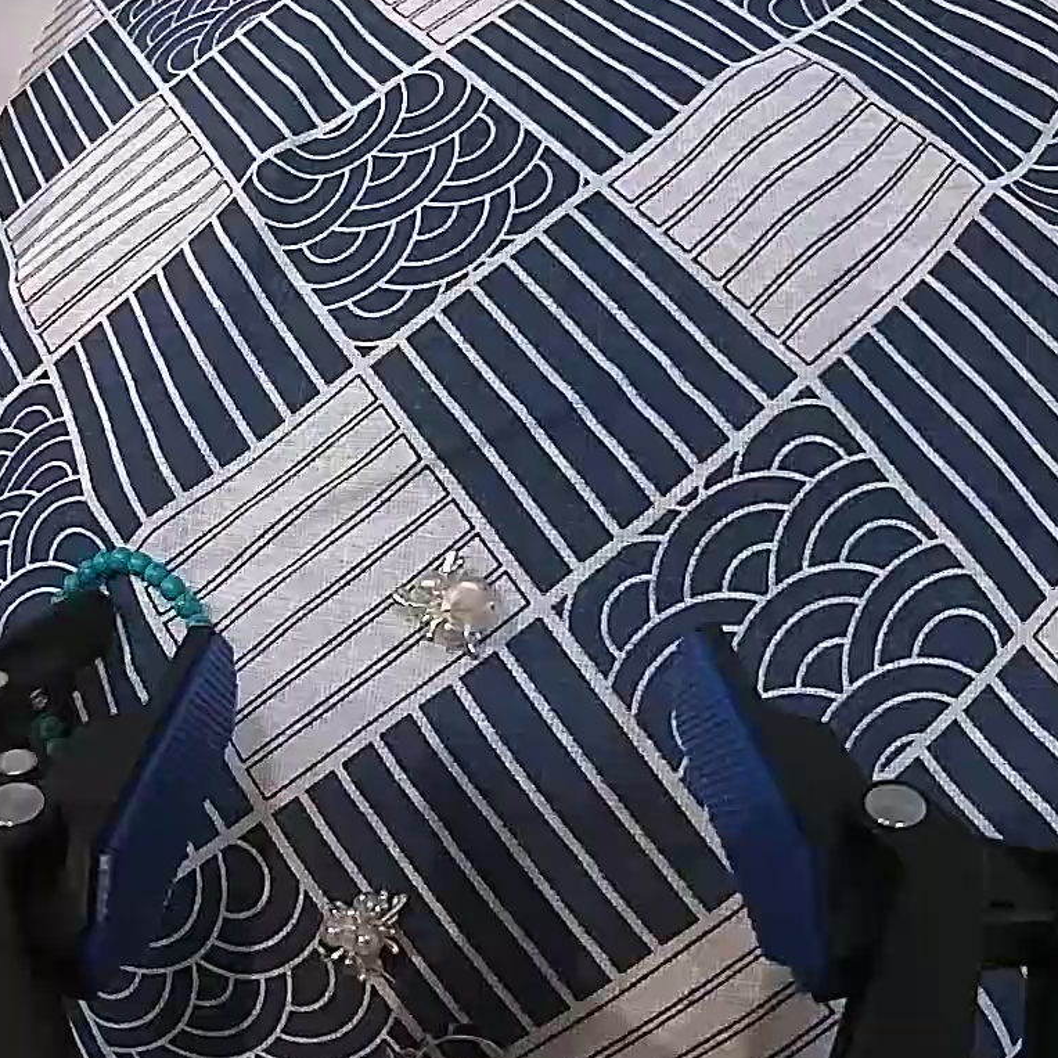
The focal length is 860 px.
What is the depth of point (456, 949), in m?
0.15
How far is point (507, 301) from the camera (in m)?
0.20
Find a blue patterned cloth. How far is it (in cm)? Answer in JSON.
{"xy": [670, 97], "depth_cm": 21.2}
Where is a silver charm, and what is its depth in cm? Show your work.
Location: (454, 604)
Edge pixels: (426, 573), (480, 642)
Apparent size = √((480 - 426)² + (642 - 573)²) = 88 px
Physical size ≈ 1.9 cm
Depth = focal length × physical size / apparent size = 860 × 1.9 / 88 = 18.6 cm
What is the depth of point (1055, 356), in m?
0.16
